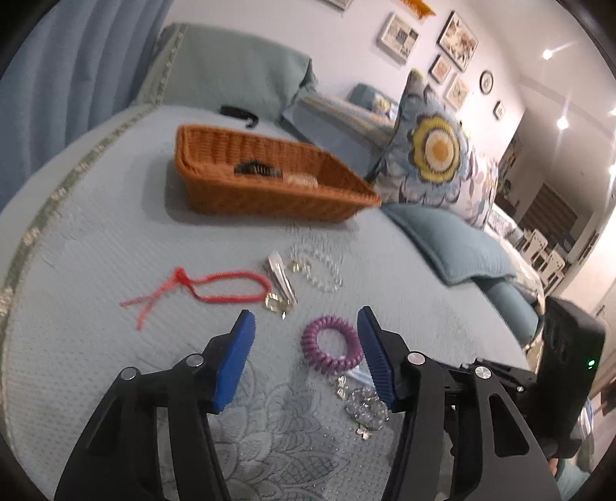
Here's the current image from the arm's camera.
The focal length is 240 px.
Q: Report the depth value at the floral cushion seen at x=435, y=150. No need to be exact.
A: 0.49 meters
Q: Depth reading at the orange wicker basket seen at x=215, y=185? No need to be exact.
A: 0.21 meters
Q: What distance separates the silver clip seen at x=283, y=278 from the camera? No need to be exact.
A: 0.22 meters
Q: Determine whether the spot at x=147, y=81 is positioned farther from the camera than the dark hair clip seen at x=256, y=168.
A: yes
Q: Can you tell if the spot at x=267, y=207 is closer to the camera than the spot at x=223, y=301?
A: no
